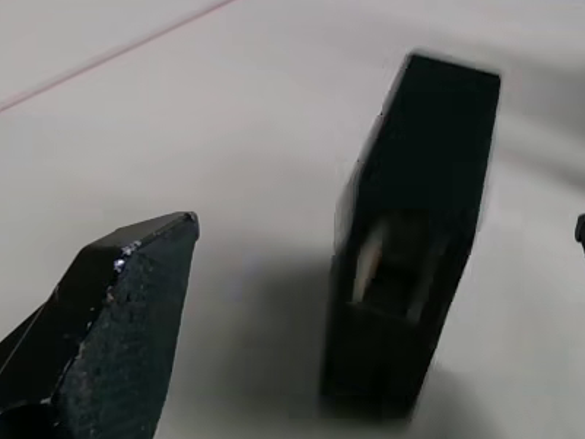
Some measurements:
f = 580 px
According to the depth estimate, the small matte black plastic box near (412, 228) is 82 mm from the camera.
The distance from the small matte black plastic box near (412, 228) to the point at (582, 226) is 38 mm.
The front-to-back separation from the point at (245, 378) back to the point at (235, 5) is 136 mm.
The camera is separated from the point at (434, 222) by 80 mm.
